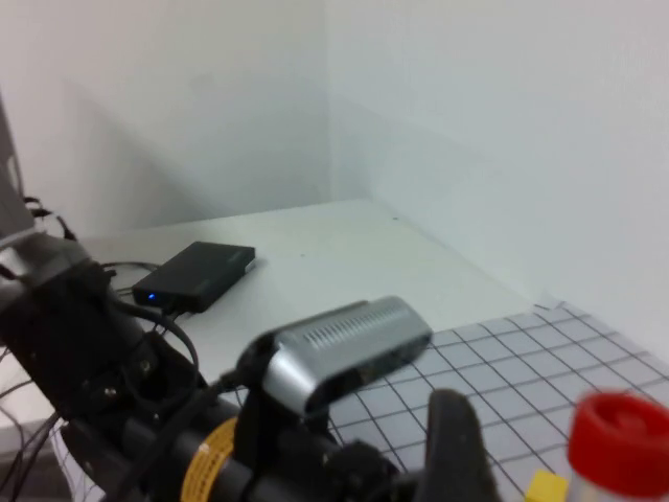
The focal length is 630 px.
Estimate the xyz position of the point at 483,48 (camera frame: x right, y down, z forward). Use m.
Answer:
(0.215, -0.288, 0.870)

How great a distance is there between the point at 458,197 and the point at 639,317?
35.6 centimetres

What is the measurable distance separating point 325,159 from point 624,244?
824 mm

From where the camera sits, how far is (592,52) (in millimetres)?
699

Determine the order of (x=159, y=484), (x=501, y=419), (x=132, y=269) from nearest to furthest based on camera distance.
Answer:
(x=159, y=484)
(x=501, y=419)
(x=132, y=269)

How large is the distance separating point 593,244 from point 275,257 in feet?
1.60

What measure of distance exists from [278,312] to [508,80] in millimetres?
431

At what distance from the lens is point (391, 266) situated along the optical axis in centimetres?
98.7

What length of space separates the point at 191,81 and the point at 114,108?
0.515 ft

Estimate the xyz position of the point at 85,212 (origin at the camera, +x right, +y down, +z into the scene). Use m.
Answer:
(-0.484, -0.093, 1.276)

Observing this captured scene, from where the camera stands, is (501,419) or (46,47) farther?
(46,47)

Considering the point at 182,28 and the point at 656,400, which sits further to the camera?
the point at 182,28

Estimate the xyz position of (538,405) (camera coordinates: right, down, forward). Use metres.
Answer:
(0.217, 0.150, 0.651)

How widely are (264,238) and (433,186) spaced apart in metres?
0.30

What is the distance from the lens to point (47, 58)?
113.8 centimetres

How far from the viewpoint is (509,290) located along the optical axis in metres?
0.90

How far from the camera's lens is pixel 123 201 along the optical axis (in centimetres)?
129.3

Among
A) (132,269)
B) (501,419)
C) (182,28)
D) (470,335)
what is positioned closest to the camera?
(501,419)

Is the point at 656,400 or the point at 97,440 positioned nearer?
the point at 97,440

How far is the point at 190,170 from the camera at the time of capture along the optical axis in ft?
4.33

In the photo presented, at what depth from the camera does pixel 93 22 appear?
3.746ft

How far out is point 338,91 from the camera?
4.391 feet

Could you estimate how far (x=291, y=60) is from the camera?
4.294ft
